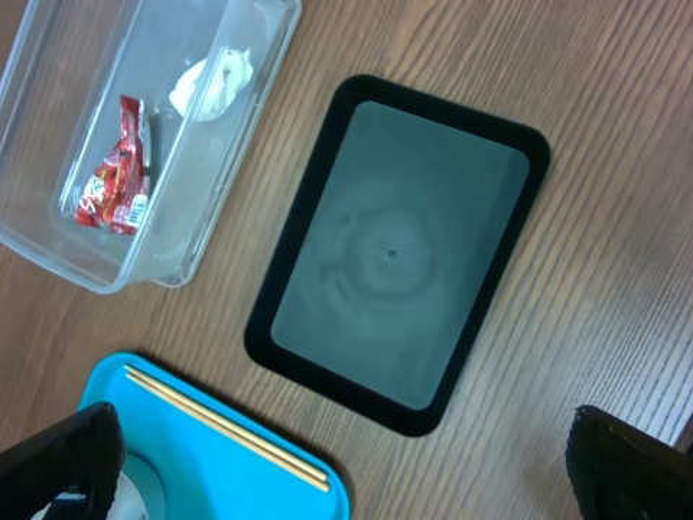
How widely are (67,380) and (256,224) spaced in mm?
284

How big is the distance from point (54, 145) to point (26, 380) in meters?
0.270

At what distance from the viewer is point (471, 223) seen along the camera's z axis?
415 millimetres

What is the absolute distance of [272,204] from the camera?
1.502 ft

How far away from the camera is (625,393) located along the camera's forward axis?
390 millimetres

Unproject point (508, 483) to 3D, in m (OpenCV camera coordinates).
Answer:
(0.143, 0.196, 0.412)

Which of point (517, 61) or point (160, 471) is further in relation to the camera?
point (160, 471)

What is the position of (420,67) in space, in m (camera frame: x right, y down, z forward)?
(0.067, -0.175, 0.424)

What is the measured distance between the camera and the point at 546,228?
401 millimetres

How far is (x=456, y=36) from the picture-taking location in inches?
16.39

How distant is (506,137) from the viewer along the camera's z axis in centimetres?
40.6

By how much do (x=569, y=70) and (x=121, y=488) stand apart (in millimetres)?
558

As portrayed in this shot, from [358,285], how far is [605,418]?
355mm

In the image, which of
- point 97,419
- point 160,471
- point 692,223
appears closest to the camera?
point 97,419

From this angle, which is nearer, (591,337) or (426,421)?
(591,337)

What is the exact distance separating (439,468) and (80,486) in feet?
1.304

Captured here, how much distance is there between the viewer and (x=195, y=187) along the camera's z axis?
43.1 centimetres

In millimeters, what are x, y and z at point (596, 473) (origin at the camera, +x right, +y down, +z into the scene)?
(45, 39, 85)

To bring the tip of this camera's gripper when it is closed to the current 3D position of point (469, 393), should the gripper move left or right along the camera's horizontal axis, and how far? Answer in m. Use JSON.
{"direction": "right", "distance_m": 0.111}

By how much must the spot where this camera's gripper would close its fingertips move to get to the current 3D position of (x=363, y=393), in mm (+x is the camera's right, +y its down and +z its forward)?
(16, 90, 343)

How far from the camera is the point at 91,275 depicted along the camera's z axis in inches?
15.55

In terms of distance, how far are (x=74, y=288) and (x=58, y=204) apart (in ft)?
0.303

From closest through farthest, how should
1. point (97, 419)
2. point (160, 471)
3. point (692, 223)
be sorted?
point (97, 419), point (692, 223), point (160, 471)

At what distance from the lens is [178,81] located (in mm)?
474

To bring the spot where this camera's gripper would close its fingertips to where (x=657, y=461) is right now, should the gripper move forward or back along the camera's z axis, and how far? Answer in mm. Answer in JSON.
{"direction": "back", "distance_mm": 25}

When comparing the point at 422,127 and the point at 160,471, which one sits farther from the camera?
the point at 160,471

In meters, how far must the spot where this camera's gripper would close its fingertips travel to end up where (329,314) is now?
0.350
